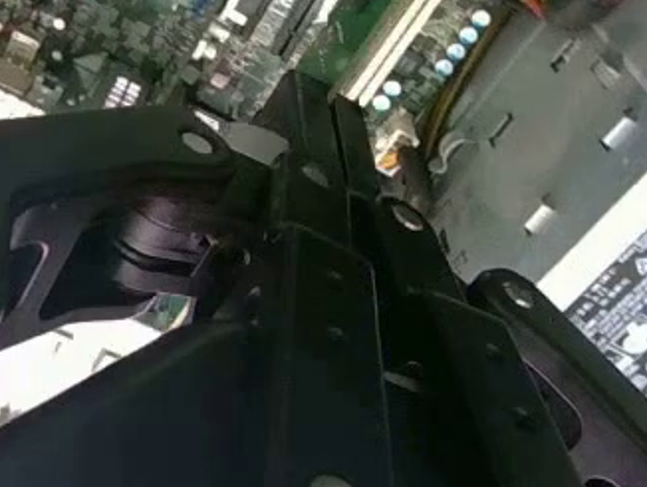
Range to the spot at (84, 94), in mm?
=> 353 millimeters
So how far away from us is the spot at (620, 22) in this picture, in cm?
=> 27 centimeters
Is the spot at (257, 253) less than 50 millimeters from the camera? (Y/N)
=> N
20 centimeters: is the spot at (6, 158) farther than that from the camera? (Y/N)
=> N
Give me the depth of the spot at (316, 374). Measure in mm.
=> 80 millimeters
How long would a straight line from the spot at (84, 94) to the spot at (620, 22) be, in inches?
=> 9 inches
